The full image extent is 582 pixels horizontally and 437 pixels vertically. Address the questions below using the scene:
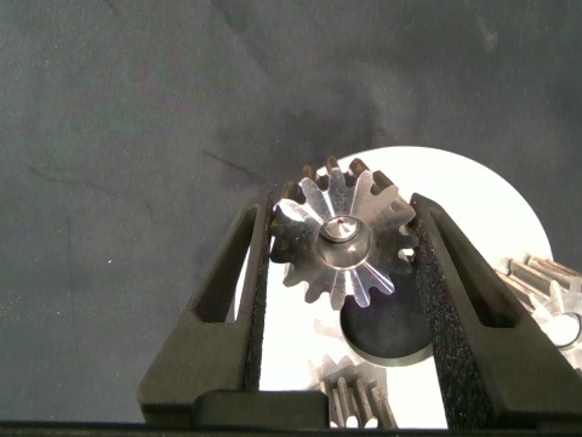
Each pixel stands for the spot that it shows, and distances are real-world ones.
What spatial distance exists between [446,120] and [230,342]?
130mm

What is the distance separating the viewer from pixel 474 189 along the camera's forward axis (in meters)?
0.154

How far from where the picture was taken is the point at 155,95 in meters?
0.154

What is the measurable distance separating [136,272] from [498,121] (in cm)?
16.3

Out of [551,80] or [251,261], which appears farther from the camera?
[551,80]

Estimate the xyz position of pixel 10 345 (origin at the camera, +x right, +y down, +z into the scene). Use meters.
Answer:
(-0.120, 0.054, 0.172)

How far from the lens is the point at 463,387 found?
7.6 cm

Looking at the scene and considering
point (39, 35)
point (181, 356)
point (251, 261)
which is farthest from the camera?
point (39, 35)

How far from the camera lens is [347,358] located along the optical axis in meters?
0.168

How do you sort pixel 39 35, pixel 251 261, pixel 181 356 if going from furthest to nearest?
pixel 39 35, pixel 251 261, pixel 181 356

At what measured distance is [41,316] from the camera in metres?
0.170

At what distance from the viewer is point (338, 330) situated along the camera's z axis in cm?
16.5

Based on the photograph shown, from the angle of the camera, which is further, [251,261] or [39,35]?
[39,35]

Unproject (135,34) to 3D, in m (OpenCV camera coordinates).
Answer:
(-0.058, -0.069, 0.150)

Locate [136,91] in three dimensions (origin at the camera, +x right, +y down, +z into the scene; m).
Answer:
(-0.059, -0.049, 0.153)

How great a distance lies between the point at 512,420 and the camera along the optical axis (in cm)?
6.2

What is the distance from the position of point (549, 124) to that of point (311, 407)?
16.0cm

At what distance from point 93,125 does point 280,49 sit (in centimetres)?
7.8

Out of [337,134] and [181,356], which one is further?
[337,134]

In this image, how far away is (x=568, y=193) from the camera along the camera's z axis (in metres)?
0.165

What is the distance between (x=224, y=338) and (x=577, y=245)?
17.1 cm

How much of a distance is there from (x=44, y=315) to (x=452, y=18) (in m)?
0.207

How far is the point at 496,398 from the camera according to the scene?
6.3cm
